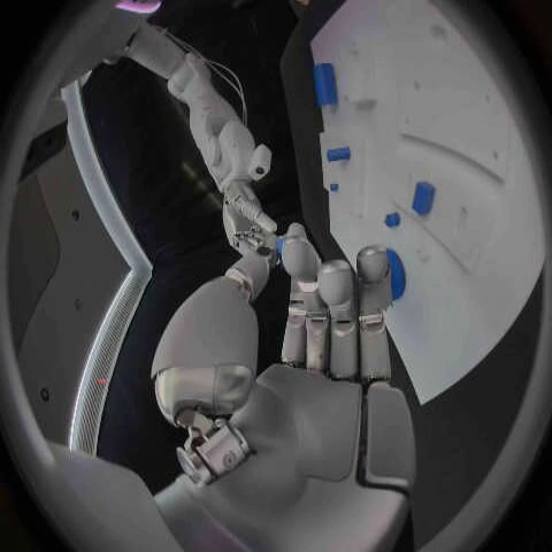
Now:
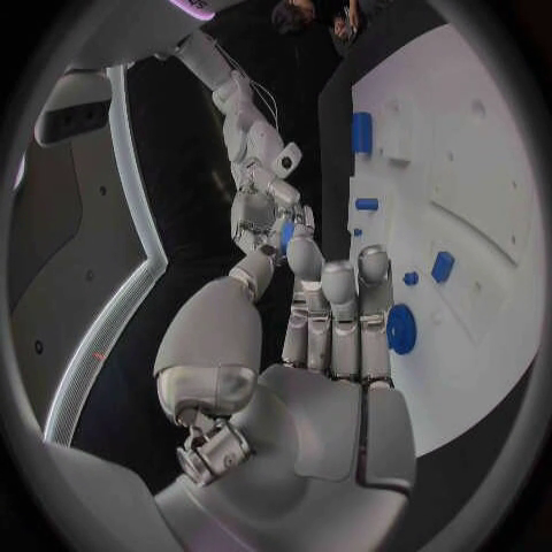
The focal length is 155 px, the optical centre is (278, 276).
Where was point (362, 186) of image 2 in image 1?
[333, 139]
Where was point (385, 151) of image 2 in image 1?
[351, 96]
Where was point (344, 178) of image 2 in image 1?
[314, 137]
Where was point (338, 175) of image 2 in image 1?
[309, 136]
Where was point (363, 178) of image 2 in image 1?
[333, 131]
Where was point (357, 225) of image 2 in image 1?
[332, 181]
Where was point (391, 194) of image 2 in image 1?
[362, 139]
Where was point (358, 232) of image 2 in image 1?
[334, 187]
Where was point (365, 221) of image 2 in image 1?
[339, 173]
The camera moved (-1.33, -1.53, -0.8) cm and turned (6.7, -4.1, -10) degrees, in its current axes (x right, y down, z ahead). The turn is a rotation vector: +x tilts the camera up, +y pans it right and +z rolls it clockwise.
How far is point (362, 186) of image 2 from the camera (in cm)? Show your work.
In image 1: (333, 139)
Lens distortion: too large to triangulate
Depth by eye ≈ 26.3 cm
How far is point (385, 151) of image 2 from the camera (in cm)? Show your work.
In image 1: (351, 96)
Lens distortion: too large to triangulate
Depth by eye ≈ 15.8 cm
